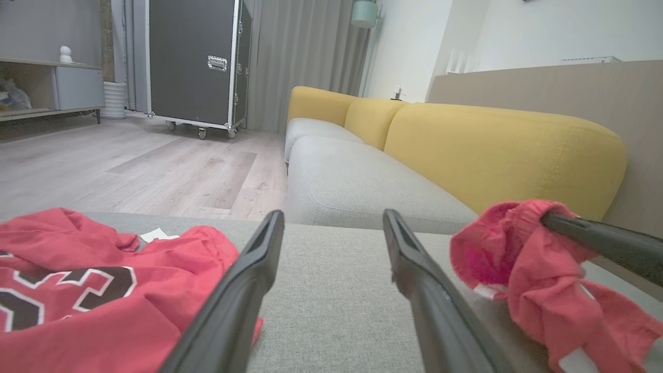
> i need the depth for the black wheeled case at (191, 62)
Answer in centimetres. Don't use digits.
two hundred thirteen centimetres
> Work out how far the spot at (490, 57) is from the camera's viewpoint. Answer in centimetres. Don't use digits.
one hundred sixty-three centimetres
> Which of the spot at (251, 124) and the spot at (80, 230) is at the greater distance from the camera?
the spot at (251, 124)
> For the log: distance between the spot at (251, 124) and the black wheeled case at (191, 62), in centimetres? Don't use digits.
one hundred thirty-two centimetres
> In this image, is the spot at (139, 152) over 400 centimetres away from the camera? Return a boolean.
false
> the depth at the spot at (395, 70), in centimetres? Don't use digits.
two hundred forty-three centimetres
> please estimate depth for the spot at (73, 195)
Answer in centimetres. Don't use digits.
one hundred six centimetres
